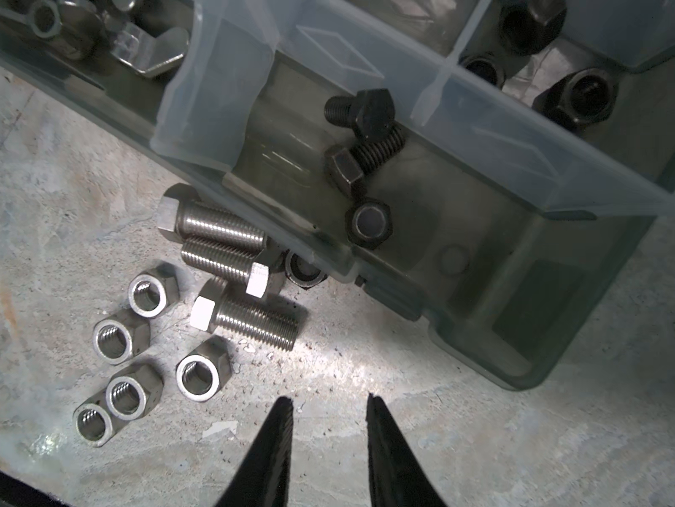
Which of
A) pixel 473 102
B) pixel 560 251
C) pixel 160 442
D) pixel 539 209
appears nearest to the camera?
pixel 473 102

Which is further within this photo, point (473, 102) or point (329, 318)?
point (329, 318)

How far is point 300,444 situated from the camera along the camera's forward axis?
6.13 inches

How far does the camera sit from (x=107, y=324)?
143 mm

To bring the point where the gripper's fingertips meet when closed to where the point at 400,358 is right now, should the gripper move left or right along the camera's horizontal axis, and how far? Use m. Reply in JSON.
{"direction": "right", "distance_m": 0.037}

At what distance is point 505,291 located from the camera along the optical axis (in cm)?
13.3

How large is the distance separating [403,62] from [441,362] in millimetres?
125

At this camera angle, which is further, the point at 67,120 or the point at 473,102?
the point at 67,120

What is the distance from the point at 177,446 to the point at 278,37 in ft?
0.68

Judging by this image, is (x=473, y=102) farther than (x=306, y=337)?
No

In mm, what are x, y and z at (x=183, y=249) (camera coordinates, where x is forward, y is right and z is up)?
(136, -75, 2)

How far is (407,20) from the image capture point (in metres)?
0.13

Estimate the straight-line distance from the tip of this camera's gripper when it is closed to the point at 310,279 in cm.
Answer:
5.7

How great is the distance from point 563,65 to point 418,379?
151mm

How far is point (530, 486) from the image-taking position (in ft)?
0.49

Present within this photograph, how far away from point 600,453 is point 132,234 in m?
0.26

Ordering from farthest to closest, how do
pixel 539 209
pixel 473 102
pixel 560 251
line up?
pixel 539 209
pixel 560 251
pixel 473 102

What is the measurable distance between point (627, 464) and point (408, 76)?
197mm

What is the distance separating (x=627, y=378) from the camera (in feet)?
0.47

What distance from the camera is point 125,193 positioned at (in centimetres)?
15.0

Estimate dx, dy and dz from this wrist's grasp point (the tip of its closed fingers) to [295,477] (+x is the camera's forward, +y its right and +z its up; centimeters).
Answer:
(6.3, -1.8, -6.6)

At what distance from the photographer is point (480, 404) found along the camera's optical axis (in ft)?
0.48

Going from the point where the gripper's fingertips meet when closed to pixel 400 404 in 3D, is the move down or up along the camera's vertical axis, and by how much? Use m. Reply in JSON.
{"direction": "down", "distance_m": 0.024}

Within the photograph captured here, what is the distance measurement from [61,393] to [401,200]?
0.22 m

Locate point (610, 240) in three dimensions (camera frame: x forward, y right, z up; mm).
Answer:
(93, 86, 4)

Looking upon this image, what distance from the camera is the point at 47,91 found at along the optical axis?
0.10m

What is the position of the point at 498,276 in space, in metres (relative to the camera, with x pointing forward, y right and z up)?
(0.138, 0.076, -0.010)
